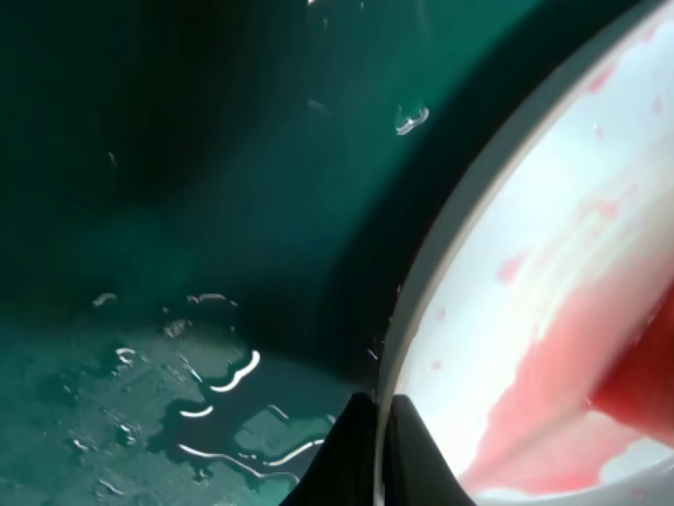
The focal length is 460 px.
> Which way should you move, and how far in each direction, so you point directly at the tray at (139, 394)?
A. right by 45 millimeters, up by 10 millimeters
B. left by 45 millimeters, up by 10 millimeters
B
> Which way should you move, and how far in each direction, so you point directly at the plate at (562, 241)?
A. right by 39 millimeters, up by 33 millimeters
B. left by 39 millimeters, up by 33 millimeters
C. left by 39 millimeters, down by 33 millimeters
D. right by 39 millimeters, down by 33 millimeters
A
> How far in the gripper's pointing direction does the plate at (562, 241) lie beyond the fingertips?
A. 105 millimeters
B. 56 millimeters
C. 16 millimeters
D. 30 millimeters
C
